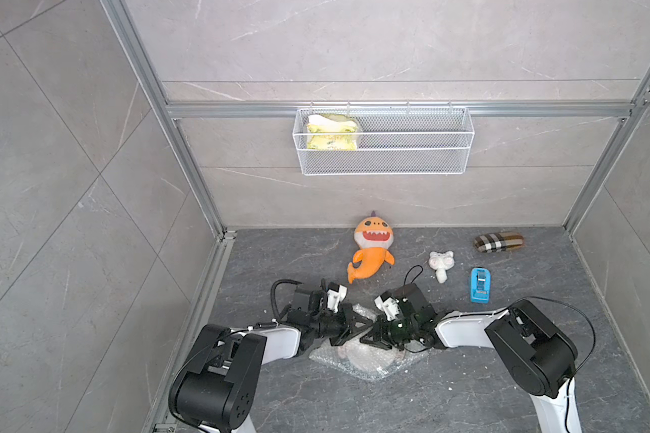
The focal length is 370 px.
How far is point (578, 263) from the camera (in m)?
1.158
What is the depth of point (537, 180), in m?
1.118
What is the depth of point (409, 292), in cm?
81.3
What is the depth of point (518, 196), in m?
1.166
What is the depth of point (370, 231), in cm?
110.1
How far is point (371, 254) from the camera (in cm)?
108.7
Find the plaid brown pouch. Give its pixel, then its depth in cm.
(498, 241), 114.4 cm
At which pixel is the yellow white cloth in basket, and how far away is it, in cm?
(327, 132), 88.8 cm
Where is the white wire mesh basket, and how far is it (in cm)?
(328, 142), 88.2 cm
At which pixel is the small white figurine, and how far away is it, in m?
(441, 263), 1.093 m
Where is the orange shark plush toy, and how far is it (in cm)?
(373, 234), 110.0 cm
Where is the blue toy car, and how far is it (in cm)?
(481, 283), 104.5 cm
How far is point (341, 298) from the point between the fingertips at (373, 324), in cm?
10.2
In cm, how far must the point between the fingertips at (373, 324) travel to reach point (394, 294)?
11.7
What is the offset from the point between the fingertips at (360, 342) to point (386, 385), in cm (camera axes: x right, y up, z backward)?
6.6, -9.3, 5.6
